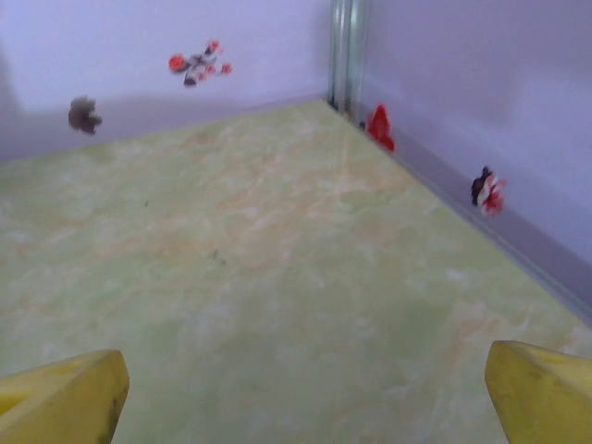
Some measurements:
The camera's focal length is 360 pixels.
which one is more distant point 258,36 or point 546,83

point 258,36

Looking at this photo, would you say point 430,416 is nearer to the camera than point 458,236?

yes

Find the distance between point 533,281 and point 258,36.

374 millimetres

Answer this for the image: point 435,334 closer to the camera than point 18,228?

yes

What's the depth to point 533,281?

234 millimetres

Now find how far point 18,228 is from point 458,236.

344 millimetres

